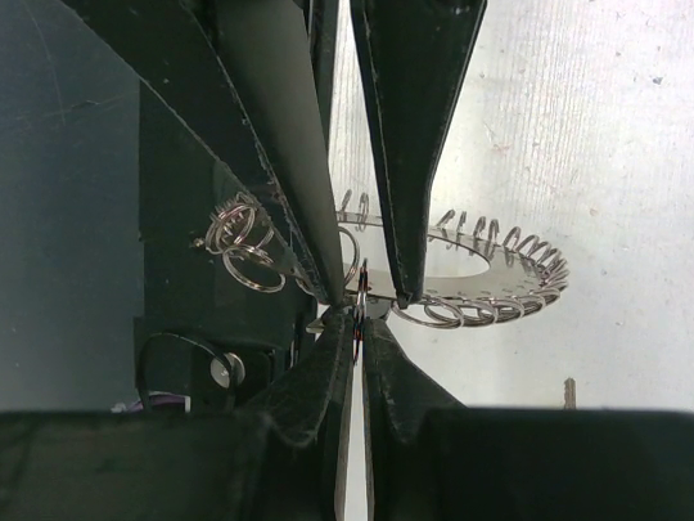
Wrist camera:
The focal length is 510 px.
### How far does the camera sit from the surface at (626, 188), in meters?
Estimated at 0.338m.

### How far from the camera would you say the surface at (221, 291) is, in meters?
Its depth is about 0.417m.

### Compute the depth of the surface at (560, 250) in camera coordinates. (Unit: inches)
It's 13.9in away.

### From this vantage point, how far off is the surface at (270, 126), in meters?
It's roughly 0.091m from the lens.

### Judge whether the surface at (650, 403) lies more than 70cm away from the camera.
No.

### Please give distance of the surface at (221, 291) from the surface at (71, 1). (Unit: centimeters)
About 35.8cm, straight-line.

